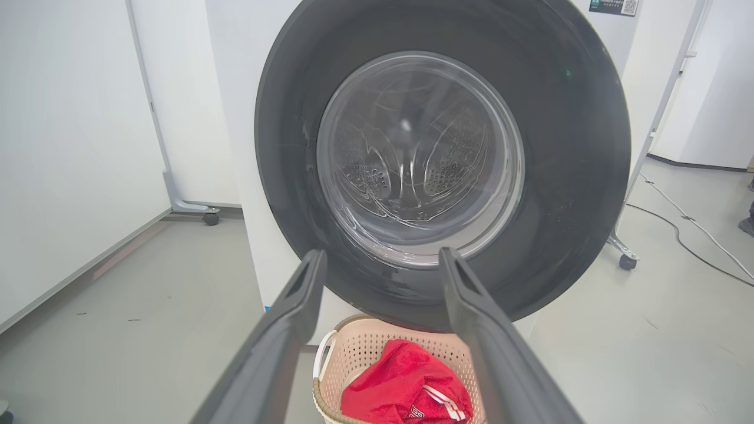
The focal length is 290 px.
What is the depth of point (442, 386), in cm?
47.8
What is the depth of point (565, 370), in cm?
67.7
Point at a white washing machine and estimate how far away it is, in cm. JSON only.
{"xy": [383, 175], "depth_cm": 50.8}
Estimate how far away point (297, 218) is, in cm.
47.8
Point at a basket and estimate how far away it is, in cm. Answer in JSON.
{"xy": [360, 336], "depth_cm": 55.8}
